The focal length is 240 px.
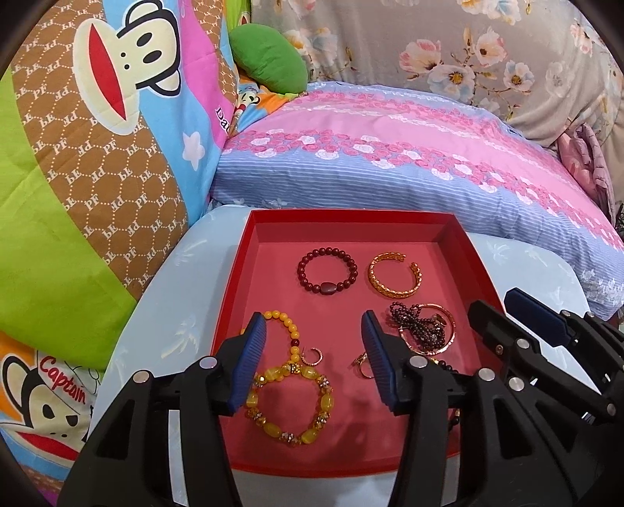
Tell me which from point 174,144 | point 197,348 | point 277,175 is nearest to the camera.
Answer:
point 197,348

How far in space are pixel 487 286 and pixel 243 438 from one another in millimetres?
252

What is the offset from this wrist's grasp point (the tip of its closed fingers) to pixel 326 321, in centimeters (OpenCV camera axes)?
(1.3, 2.8, 8.7)

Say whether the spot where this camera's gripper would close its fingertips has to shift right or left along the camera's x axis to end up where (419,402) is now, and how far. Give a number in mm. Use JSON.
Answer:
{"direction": "right", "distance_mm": 32}

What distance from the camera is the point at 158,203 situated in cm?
24.8

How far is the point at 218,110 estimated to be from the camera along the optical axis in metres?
0.37

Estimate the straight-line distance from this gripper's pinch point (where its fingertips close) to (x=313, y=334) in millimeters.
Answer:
88

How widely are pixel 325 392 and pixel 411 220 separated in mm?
204

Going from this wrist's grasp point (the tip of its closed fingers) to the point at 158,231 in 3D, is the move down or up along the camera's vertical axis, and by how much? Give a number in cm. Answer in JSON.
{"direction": "up", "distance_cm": 6.2}

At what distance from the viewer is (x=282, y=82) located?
24.70 inches

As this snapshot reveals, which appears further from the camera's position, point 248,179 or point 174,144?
point 248,179

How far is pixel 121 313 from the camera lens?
0.20 metres

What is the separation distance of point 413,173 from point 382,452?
0.36m

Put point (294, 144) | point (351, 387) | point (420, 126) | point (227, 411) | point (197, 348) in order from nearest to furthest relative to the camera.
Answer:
point (227, 411) → point (351, 387) → point (197, 348) → point (294, 144) → point (420, 126)

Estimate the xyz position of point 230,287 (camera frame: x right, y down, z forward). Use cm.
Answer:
(-6.8, 2.8, 19.2)

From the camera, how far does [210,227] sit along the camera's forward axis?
1.027ft

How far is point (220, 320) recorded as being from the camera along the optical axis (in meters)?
0.17

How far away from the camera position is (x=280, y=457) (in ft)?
0.43

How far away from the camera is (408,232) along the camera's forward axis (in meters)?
0.27

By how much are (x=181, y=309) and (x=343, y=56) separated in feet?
3.51

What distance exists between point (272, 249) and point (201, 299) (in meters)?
0.10

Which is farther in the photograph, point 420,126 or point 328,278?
point 420,126

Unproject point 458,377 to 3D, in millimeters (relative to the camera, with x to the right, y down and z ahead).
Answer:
(53, 45, 67)

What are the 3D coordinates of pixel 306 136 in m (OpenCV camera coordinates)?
(-0.011, -0.226, 0.426)

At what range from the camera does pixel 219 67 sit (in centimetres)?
38.5

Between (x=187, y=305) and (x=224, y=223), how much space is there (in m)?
0.13

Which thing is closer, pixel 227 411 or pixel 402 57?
pixel 227 411
